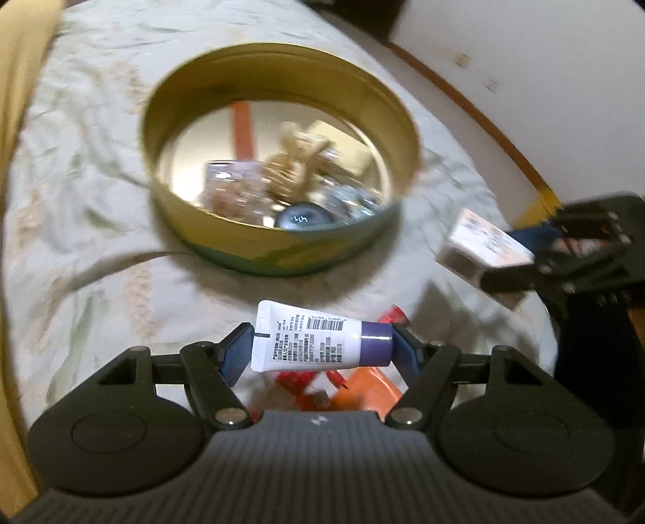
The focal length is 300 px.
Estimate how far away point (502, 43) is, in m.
1.26
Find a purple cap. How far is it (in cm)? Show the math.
Location: (375, 333)
Opposite edges: (374, 366), (377, 322)
Size in the image = √((377 - 374)² + (366 - 322)²) = 44 px
Real size ≈ 2.1 cm
Distance from the camera = focal length × real size / size in the image = 300 × 2.1 / 44 = 14.3 cm
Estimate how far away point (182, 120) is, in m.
0.29
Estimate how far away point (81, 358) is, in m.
0.17
